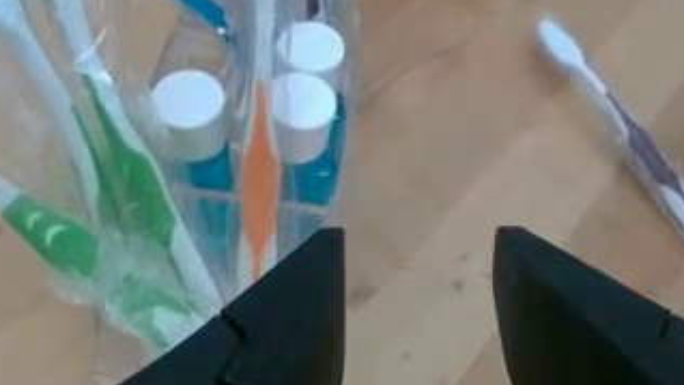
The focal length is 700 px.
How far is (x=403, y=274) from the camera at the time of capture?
29.5 cm

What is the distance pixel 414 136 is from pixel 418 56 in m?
0.05

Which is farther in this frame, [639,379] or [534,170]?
[534,170]

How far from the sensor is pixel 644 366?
0.213ft

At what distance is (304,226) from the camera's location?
230 millimetres

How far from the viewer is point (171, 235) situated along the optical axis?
194mm

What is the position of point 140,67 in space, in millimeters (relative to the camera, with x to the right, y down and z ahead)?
(-97, -61, 334)

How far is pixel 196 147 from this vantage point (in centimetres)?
21.0

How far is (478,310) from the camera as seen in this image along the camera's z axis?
0.952ft

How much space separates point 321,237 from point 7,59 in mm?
102

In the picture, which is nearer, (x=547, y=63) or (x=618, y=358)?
(x=618, y=358)

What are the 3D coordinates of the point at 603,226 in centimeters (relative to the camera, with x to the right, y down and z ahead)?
(11.9, 1.5, 31.7)

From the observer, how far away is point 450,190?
318mm

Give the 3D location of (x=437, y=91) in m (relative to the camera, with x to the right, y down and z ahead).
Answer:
(0.048, -0.051, 0.347)

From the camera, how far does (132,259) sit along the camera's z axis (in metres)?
0.18

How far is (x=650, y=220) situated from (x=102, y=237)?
24.9cm

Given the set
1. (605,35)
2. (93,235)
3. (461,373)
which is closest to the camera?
(93,235)

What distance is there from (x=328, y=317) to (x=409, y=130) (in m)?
0.26

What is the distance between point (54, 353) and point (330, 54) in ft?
0.49

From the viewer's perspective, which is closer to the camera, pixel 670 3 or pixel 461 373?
pixel 461 373

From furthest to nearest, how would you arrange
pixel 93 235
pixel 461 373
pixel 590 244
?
pixel 590 244
pixel 461 373
pixel 93 235

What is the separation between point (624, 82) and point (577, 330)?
1.056ft

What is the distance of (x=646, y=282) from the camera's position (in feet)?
1.00
